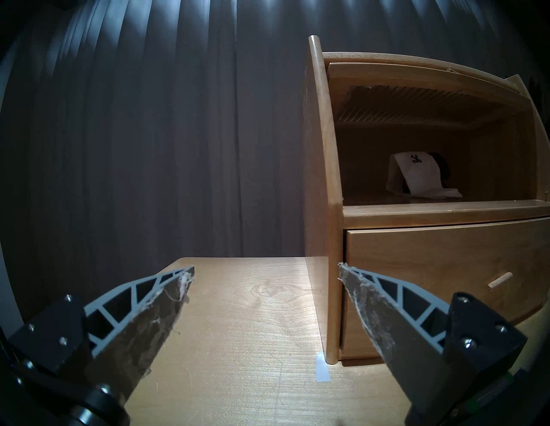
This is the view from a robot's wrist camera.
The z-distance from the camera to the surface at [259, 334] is 27.4 cm.
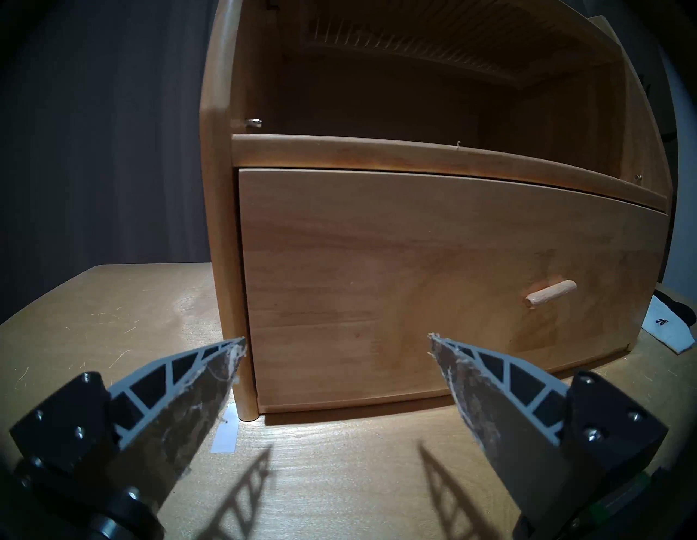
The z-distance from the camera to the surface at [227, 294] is 13.6 cm.
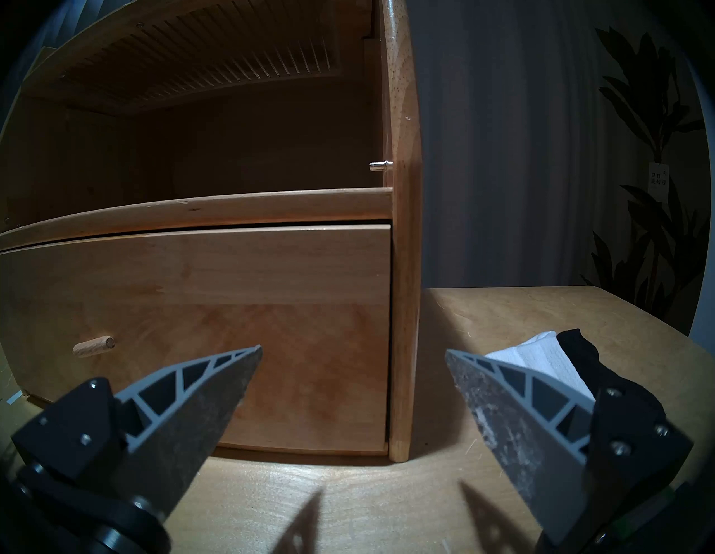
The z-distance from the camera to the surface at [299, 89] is 41.3 cm.
